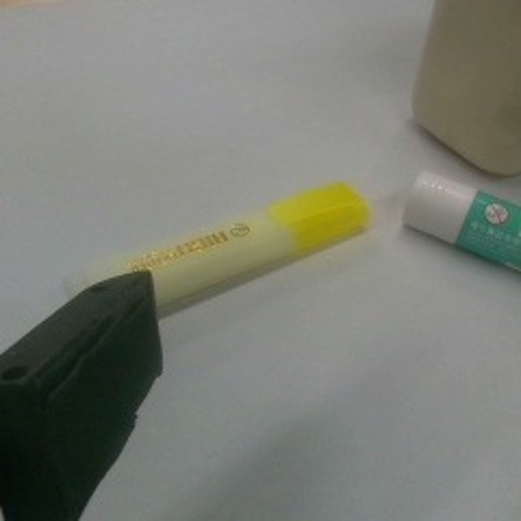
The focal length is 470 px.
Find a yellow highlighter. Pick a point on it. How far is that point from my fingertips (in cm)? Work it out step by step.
Where the fingertips would meet: pixel (361, 292), depth ≈ 11.4 cm
Yellow highlighter: pixel (320, 215), depth ≈ 19.6 cm
Ahead = object depth − fingertip depth = 19.6 − 11.4 = 8.2 cm
Right of the fingertips ≈ -1.0 cm
Down from the fingertips ≈ -2.6 cm
Total distance = √(ahead² + right² + down²) = √(8.2² + (-1.0)² + (-2.6)²) = 8.7 cm
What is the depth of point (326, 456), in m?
0.143
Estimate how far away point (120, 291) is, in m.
0.080
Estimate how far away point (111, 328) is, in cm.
7.2
